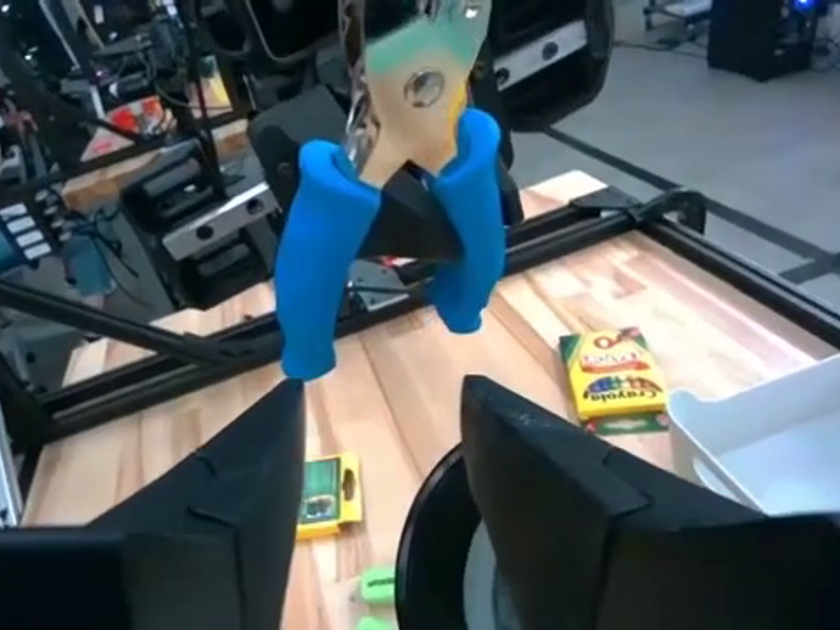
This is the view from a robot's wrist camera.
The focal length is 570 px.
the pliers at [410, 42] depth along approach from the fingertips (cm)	2.2
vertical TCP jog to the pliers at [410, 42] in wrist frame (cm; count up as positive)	6.5
